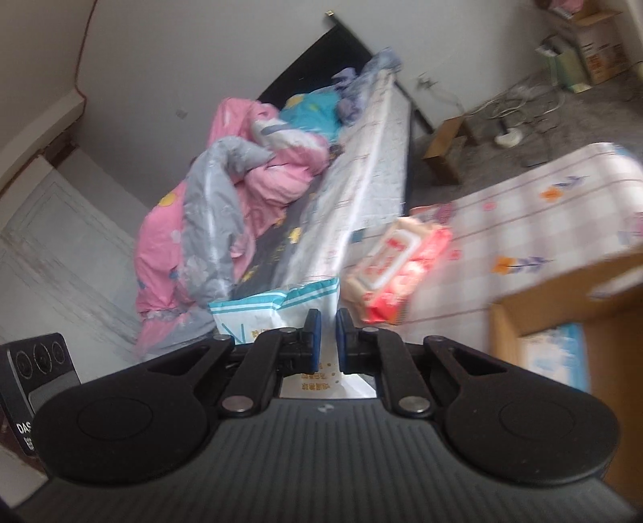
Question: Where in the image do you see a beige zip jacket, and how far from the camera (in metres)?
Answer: Not in frame

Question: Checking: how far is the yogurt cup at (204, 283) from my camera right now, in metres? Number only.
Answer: No yogurt cup in this image

